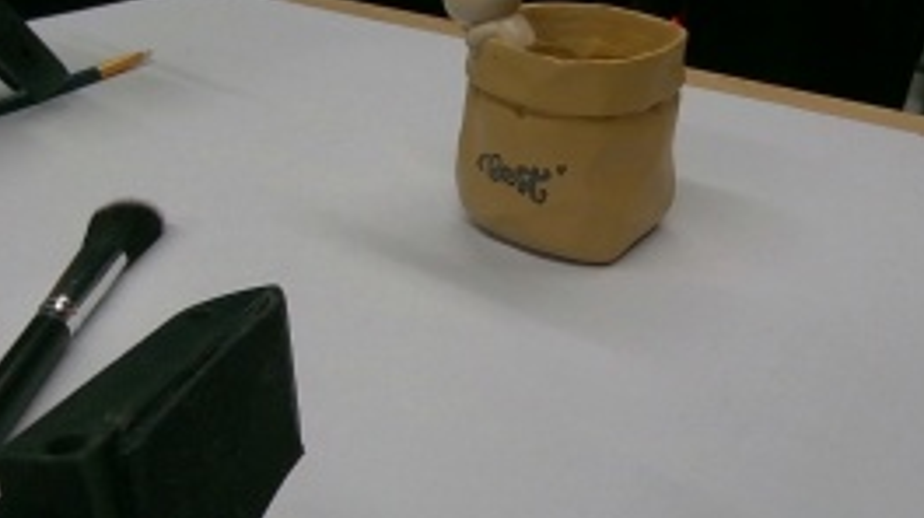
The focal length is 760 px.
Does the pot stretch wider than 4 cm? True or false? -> true
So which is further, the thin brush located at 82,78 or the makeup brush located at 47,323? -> the thin brush
